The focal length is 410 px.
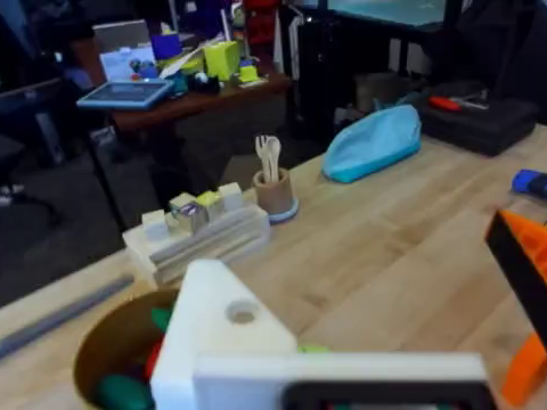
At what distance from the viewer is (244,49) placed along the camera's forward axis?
1.755m

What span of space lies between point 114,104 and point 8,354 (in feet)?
3.721

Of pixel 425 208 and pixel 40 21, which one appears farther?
pixel 40 21

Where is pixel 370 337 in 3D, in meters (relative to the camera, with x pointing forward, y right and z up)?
(0.474, 0.113, -0.154)

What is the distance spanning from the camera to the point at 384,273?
558 millimetres

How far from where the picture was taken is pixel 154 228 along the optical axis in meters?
0.579

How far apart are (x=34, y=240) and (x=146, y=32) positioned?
4.386 feet

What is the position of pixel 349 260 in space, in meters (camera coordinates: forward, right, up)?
(0.588, 0.109, -0.079)

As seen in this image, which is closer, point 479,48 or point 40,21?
point 479,48

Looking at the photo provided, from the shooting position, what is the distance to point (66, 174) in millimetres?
2937

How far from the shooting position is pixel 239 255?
0.616 m

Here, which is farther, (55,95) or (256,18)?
(256,18)

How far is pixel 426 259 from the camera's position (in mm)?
571

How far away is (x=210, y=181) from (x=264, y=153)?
192.2 centimetres

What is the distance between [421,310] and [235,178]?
1884 mm

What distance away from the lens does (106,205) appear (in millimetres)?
2532

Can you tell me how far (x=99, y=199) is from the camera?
8.508ft

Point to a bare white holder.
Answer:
(222, 325)
